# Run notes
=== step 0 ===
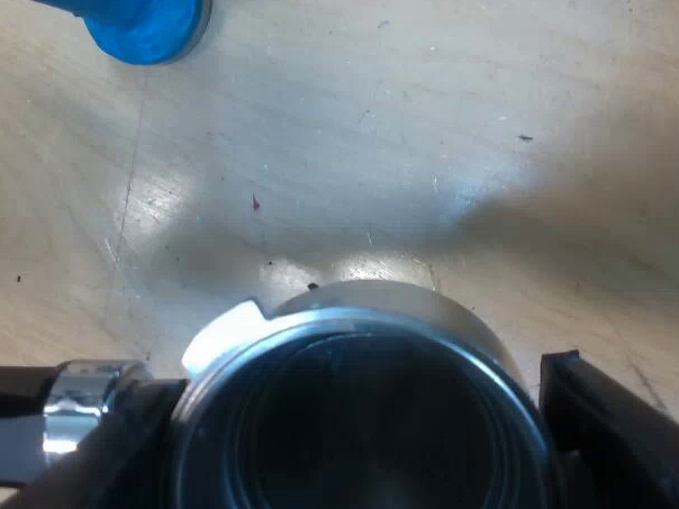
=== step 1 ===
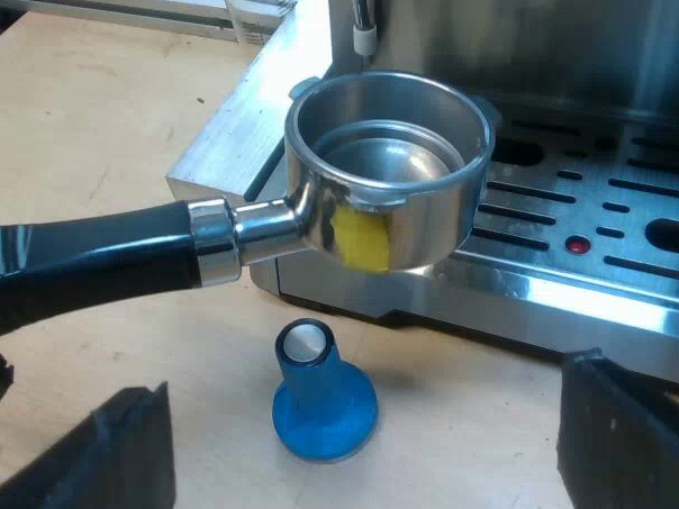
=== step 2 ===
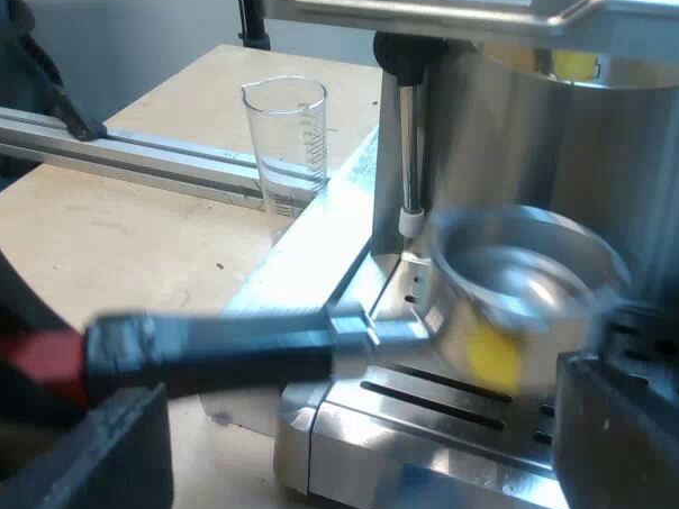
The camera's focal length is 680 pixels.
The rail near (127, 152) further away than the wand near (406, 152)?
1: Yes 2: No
1
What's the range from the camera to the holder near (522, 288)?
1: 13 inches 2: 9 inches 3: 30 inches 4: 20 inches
2
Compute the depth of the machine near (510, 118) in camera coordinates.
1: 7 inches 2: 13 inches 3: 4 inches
2
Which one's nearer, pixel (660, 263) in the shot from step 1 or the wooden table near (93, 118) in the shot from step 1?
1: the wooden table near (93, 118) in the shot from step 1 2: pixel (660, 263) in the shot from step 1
2
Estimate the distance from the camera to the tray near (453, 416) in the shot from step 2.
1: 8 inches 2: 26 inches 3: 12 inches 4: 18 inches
3
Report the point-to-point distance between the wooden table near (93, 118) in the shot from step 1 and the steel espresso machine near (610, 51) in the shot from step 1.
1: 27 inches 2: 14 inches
2
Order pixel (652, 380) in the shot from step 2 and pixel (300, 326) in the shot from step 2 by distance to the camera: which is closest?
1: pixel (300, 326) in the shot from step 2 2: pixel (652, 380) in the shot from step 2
1
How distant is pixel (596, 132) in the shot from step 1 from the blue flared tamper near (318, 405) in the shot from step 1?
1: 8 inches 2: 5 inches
1
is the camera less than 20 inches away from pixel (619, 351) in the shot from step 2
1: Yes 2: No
1
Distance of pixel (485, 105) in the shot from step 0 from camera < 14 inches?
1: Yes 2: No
1
